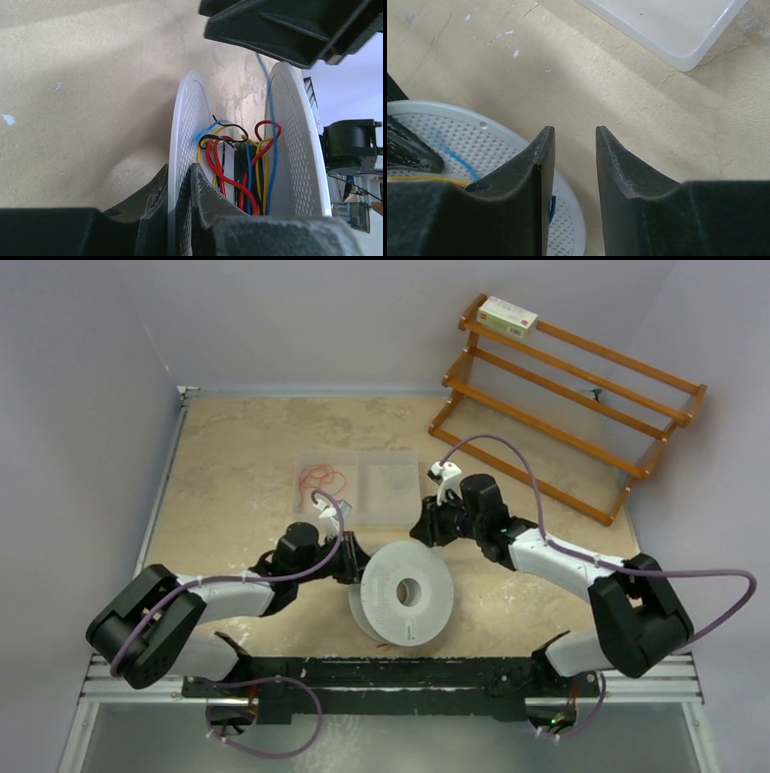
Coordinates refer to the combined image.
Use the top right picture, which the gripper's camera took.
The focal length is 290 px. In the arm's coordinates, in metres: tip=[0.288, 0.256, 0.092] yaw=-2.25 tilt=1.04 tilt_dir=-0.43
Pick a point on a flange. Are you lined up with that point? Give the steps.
Flange: at (491, 137)
Where the gripper would land, going straight down: (616, 129)
Error right in the picture: about -0.057 m
Error up in the picture: about -0.004 m
Picture right, in the arm's axes = (cos(yaw), sin(yaw)) = (cos(-2.25), sin(-2.25)) = (-0.628, -0.778)
Picture up, in the arm's axes = (-sin(yaw), cos(yaw)) = (0.778, -0.628)
Move = error right * picture right + error up * picture up = -0.057 * (-0.628, -0.778) + (-0.004) * (0.778, -0.628) = (0.033, 0.047) m
Target = tip + move = (0.288, 0.256) + (0.033, 0.047) = (0.321, 0.303) m
Length of the move = sqrt(0.033^2 + 0.047^2) = 0.057 m
Lined up (within 0.02 m)? 0.057 >= 0.02, so no
